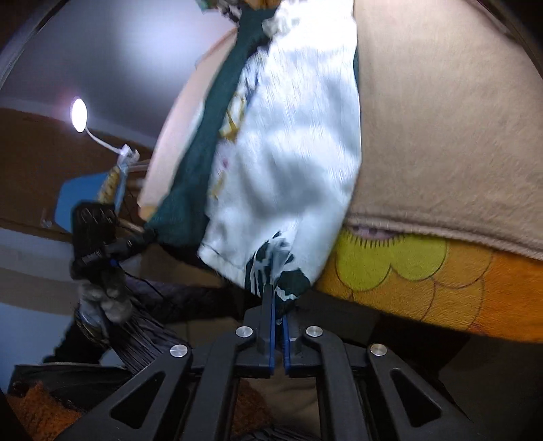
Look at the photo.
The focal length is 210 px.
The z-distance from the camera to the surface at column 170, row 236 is 223 mm.
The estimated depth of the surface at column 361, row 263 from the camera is 93 mm.
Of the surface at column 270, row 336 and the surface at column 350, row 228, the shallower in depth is the surface at column 270, row 336.
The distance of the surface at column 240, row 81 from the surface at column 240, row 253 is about 208 mm.
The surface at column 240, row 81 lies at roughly 202 mm from the camera.
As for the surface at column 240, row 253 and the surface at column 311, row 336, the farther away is the surface at column 240, row 253.
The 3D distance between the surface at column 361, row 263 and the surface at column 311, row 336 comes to 43 mm.
